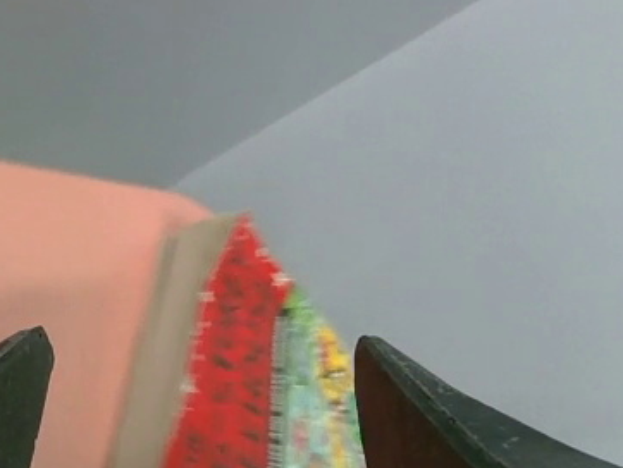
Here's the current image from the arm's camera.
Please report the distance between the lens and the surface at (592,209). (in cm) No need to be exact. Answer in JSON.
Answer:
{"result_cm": 77}
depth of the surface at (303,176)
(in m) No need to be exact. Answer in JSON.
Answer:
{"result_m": 0.89}
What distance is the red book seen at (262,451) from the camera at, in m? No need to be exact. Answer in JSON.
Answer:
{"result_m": 0.26}
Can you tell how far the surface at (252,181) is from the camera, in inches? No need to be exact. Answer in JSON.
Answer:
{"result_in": 36}
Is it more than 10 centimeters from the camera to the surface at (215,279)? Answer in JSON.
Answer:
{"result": true}
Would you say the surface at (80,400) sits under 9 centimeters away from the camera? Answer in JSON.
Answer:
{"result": false}
